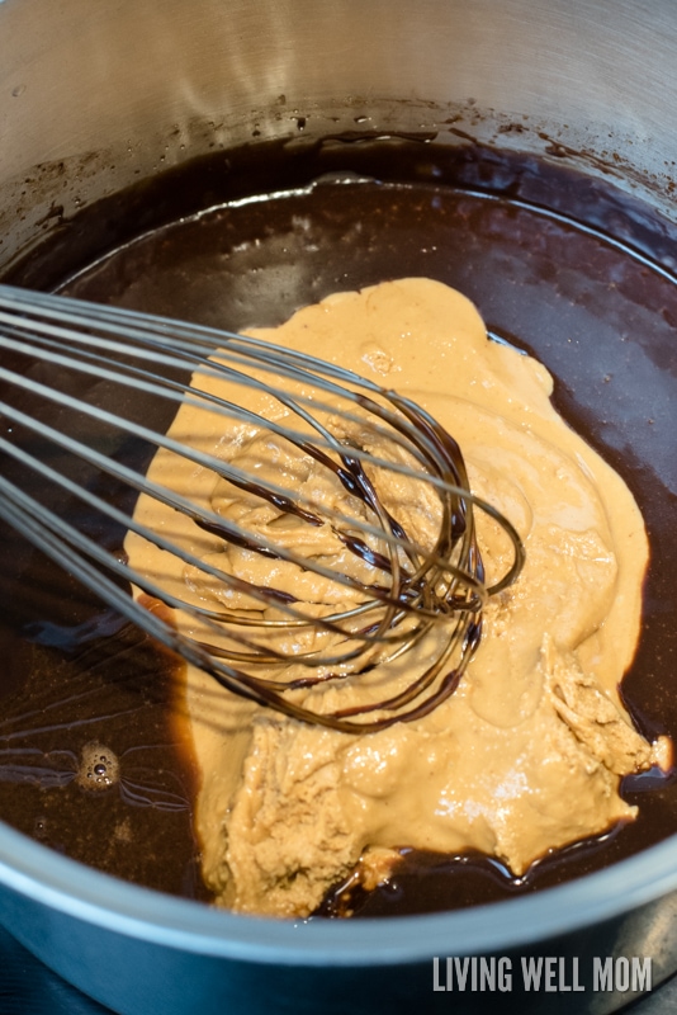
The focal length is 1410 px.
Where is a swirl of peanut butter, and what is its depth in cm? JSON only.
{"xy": [517, 675], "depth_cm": 27.2}
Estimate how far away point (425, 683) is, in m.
0.269
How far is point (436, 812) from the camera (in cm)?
26.5
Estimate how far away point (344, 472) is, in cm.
28.5
